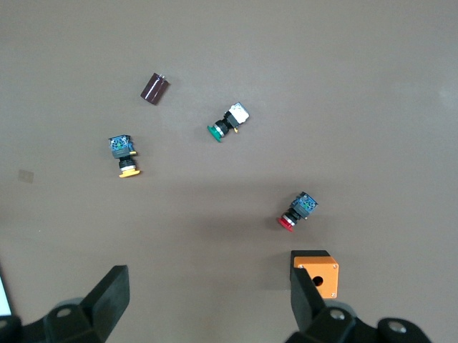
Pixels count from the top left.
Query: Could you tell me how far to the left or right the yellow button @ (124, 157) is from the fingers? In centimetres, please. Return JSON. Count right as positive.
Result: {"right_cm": -18.8}
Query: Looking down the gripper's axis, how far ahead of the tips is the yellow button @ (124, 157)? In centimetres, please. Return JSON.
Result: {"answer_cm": 37.4}
